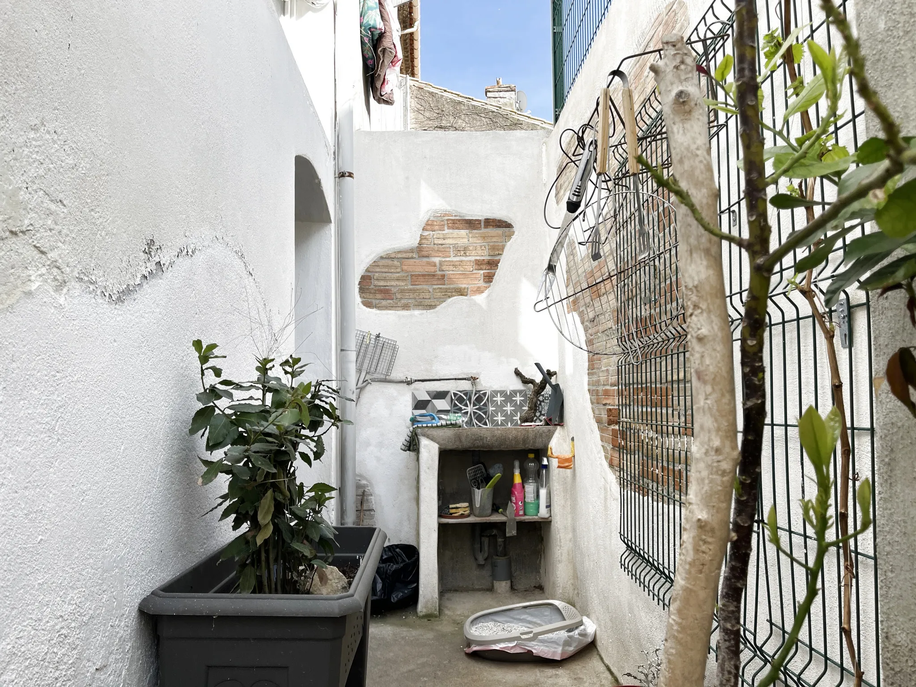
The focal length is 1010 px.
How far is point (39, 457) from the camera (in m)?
2.113
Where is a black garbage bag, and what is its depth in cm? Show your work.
Position in the image: (396, 578)
Edges: (386, 610), (407, 544)
Size in the image = sqrt((407 - 386)^2 + (610 - 544)^2) = 69 px
True size ≈ 32.7 cm
Distance from the camera = focal length * true size / size in the image = 1010 * 32.7 / 69 = 478.7 cm
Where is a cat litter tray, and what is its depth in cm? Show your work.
Position in the image: (528, 632)
Edges: (464, 635), (594, 628)
Size in the image = sqrt((594 - 464)^2 + (635 - 628)^2) = 130 px
True size ≈ 53.7 cm
Distance from the camera = focal length * true size / size in the image = 1010 * 53.7 / 130 = 417.2 cm
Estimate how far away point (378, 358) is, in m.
5.198
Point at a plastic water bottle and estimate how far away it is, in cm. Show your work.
Position in the image: (544, 489)
Edges: (543, 517), (544, 455)
Size in the image = sqrt((544 - 543)^2 + (517 - 455)^2) = 62 px
True size ≈ 29.6 cm
Distance from the camera = focal length * true size / size in the image = 1010 * 29.6 / 62 = 482.2 cm
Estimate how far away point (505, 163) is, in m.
5.356
